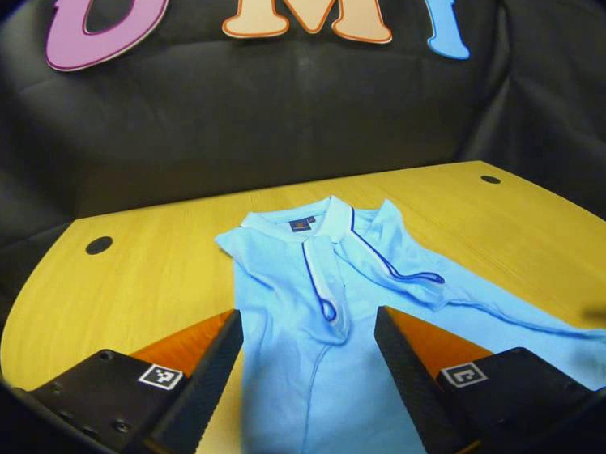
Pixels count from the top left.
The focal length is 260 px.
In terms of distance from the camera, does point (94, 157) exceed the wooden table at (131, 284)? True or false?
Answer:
true
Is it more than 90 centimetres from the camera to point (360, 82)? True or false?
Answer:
false
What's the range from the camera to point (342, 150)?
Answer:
50.1 centimetres
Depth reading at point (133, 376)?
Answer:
6.3 centimetres
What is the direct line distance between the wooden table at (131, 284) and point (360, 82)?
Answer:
54.1 centimetres
